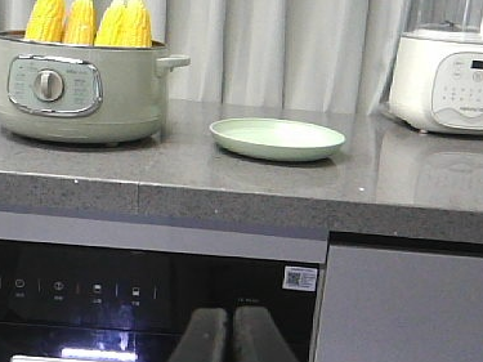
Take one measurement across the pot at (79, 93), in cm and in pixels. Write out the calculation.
Physical size: about 12.4 cm
Endpoints: (76, 141), (84, 45)
Size in pixels = sqrt((84 - 76)^2 + (141 - 45)^2) = 96 px
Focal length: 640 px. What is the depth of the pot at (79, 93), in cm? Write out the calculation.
Depth = focal length * physical size / size in pixels = 640 * 12.4 / 96 = 82.7 cm
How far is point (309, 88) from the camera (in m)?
1.341
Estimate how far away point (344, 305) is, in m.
0.782
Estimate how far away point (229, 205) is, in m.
0.734
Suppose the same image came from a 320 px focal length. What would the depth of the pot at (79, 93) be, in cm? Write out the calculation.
Depth = focal length * physical size / size in pixels = 320 * 12.4 / 96 = 41.3 cm
